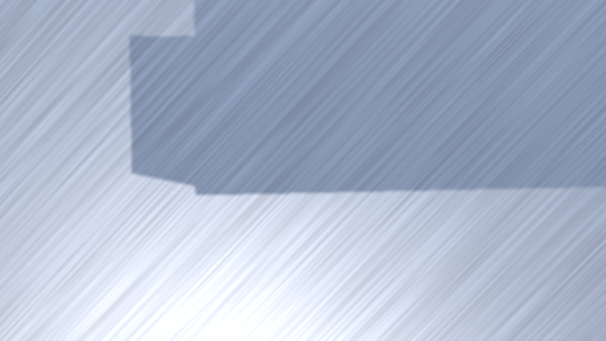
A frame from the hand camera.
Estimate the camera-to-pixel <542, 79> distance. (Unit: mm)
Looks like 188 mm.
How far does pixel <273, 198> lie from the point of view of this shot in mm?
About 190 mm from the camera.
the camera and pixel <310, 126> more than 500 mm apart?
no
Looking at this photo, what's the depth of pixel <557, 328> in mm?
194 mm or so.
